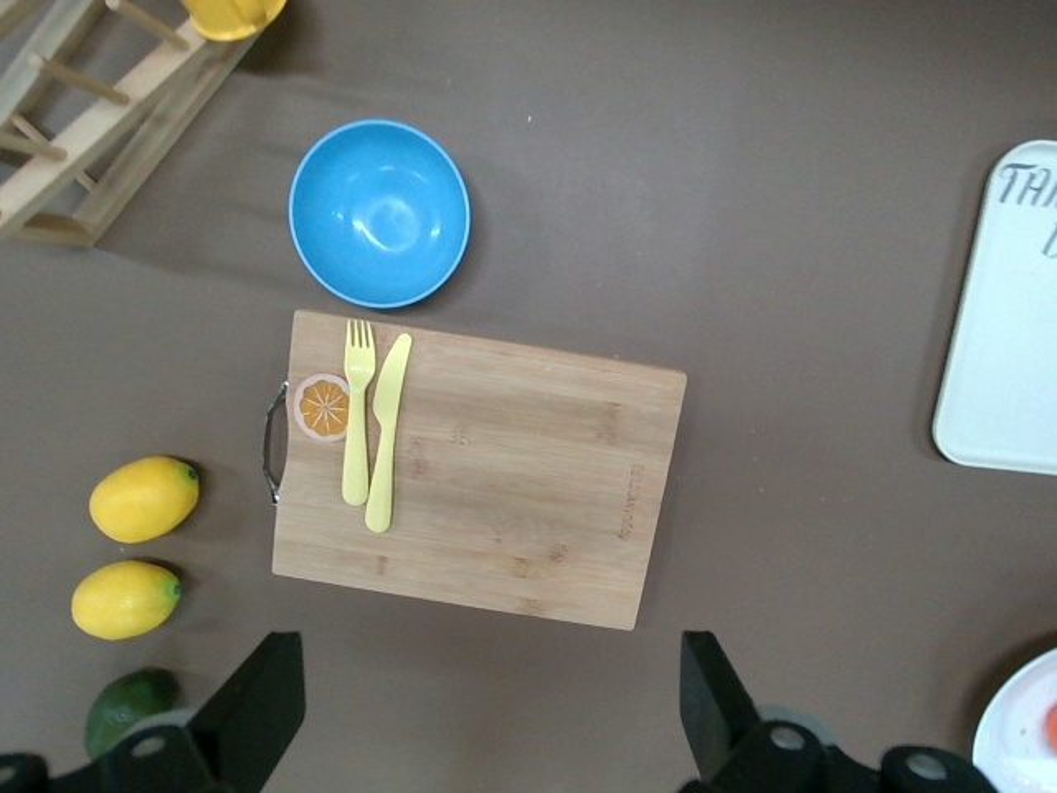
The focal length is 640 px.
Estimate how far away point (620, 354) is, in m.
0.54
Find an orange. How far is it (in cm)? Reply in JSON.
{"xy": [321, 397], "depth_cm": 53.5}
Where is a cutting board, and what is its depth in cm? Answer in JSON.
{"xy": [534, 453], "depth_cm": 54.4}
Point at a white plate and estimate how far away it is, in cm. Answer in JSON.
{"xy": [996, 412], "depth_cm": 54.4}
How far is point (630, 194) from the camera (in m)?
0.52
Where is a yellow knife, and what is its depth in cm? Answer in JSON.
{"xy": [390, 380], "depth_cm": 53.2}
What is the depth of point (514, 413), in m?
0.54
